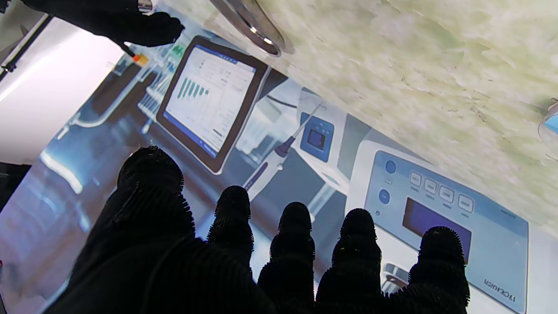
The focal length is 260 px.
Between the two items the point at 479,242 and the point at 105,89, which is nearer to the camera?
the point at 479,242

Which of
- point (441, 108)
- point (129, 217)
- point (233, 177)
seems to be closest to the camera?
point (129, 217)

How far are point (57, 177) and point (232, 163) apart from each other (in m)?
0.798

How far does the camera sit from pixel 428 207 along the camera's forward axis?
55.4 cm

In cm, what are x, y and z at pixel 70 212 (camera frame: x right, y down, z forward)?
(-76.7, 20.4, 95.5)

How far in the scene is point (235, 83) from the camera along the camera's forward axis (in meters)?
0.829

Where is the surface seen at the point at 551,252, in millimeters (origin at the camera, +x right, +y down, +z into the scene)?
(512, 180, 472)

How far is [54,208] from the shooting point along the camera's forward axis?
99.3cm

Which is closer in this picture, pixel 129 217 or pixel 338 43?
pixel 129 217

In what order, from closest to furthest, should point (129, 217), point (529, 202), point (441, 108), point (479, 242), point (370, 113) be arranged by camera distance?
point (129, 217), point (441, 108), point (529, 202), point (370, 113), point (479, 242)

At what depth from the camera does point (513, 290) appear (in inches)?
18.68

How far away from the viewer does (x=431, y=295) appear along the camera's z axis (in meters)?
0.089

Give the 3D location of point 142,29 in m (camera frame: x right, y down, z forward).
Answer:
(-0.177, -0.164, 0.336)

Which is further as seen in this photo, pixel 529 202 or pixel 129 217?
pixel 529 202

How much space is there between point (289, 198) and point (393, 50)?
45.7cm

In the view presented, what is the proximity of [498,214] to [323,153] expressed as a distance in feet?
1.254

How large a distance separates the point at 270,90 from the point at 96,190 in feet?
2.357

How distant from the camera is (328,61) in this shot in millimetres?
374

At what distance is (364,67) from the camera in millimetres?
320

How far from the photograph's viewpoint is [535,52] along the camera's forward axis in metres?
0.157

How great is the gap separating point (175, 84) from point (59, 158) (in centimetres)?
59.2

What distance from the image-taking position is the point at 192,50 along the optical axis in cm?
93.9

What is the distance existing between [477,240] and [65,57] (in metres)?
1.562
